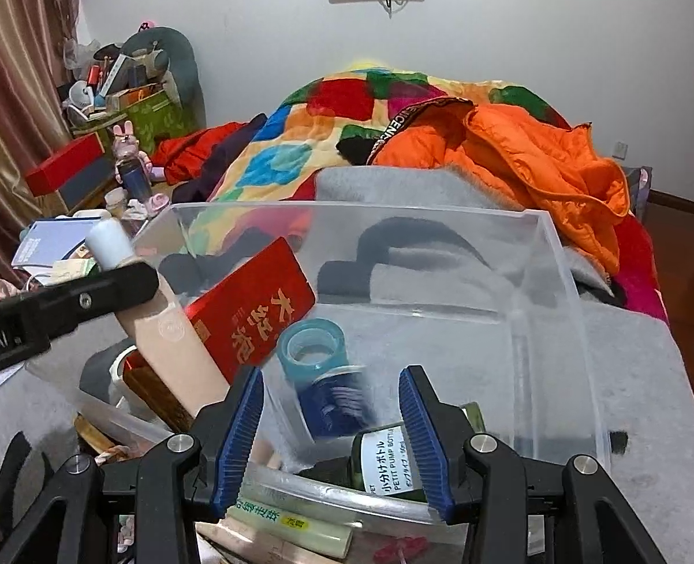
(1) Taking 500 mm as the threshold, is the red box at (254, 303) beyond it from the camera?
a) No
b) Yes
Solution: a
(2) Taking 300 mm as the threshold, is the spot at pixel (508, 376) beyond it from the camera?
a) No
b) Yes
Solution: a
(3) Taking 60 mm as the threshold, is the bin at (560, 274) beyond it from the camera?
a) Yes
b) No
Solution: a
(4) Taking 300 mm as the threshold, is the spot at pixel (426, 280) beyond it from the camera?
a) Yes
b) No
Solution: b
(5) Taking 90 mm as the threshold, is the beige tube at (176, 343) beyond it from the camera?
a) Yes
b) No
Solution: a
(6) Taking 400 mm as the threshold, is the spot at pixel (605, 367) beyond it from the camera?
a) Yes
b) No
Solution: b
